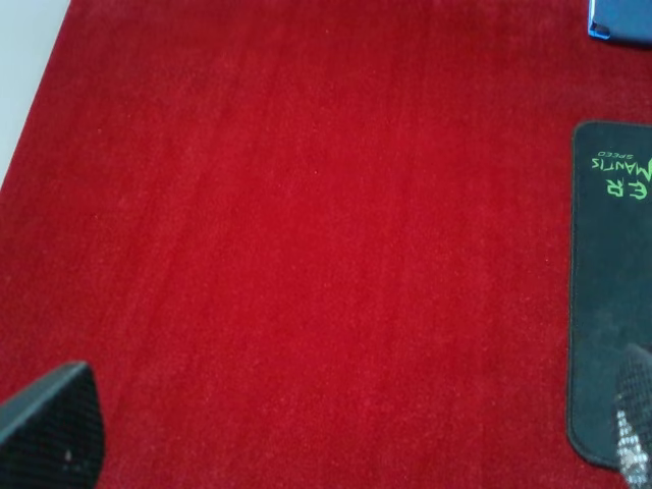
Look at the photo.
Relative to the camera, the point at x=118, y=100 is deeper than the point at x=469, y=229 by 68 millimetres.
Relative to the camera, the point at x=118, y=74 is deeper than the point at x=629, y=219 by 84 millimetres.
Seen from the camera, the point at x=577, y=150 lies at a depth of 437 millimetres.
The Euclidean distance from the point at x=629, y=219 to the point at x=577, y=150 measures 63 millimetres.
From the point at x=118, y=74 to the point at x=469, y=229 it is 297 millimetres.
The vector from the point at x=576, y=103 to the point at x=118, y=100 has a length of 344 millimetres.
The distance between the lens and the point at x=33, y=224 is 415 millimetres.
